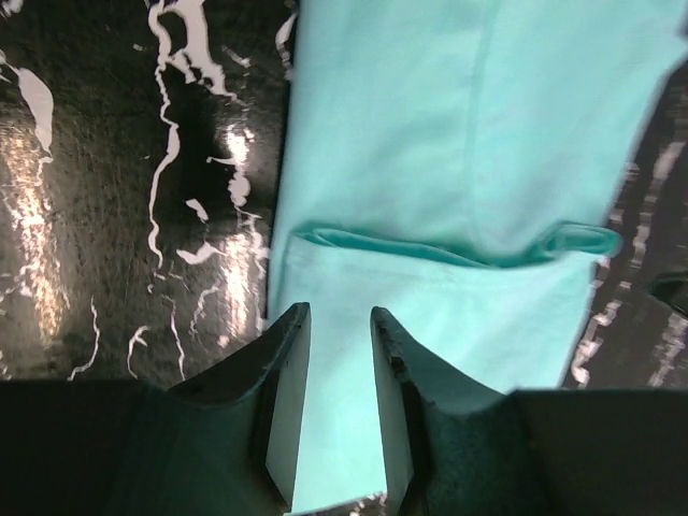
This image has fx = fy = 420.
The difference in camera distance, point 647,300 minus point 276,346, is 25.8 centimeters.
The difference in camera distance, point 152,177 minus point 74,77, is 2.2 centimeters.
In this image, the depth of point 199,272 is roughly 19.0 centimeters.
Relative to the camera, point 466,34 sits at a depth of 18.3 centimeters.
The distance between the lens and point 197,137 is 16.8 centimeters.
Point 647,300 lies at a distance from point 152,177 of about 39.5 centimeters.
The segment joining point 276,346 and point 74,77 has a length of 12.4 centimeters.
